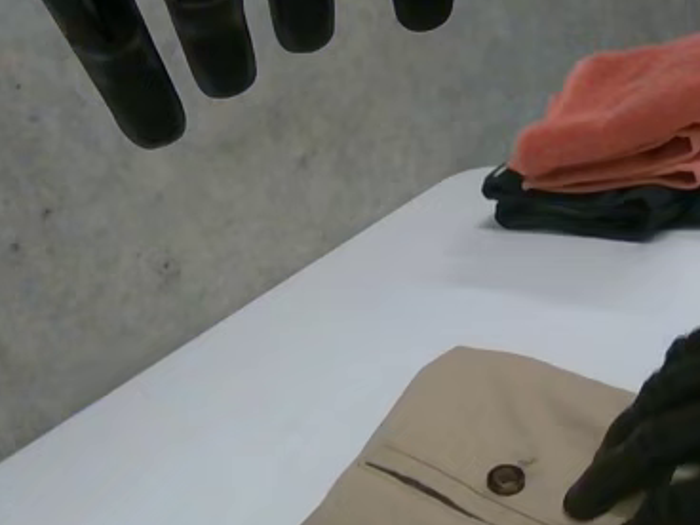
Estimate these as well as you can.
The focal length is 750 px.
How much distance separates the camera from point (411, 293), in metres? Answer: Around 0.667 metres
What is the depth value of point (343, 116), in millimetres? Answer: Around 890 millimetres
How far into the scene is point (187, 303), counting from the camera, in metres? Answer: Around 0.766 metres
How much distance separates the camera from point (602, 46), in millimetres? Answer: Around 1249 millimetres
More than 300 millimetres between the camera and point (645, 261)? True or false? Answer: True
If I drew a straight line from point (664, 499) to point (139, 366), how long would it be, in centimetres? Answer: Around 60.1 centimetres
